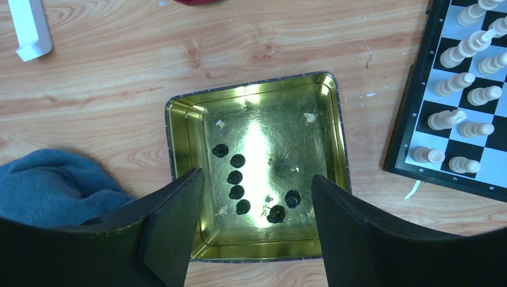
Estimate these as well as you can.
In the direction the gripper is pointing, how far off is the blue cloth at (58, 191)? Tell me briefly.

Roughly 5.3 centimetres ahead of the tips.

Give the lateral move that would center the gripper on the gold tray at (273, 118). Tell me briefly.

Something like 1.6 centimetres to the right.

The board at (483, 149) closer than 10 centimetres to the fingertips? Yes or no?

No.

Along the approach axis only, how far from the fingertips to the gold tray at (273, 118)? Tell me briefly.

Approximately 13.0 centimetres.

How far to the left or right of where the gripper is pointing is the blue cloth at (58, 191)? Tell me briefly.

Best guess: 21.4 centimetres to the left.

